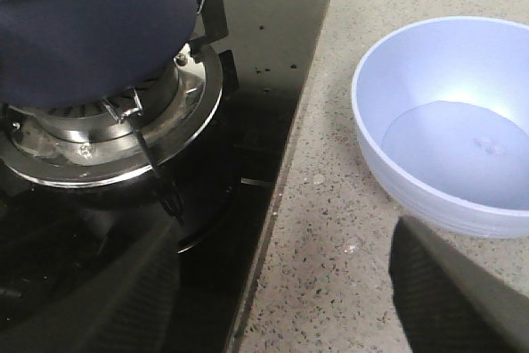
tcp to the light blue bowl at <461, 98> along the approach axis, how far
Along where the gripper points, the separation between its tips and the light blue bowl at <461, 98> is 0.203 m.
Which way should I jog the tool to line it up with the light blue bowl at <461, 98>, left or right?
To grasp the light blue bowl at <461, 98>, the jaws have to slide right.
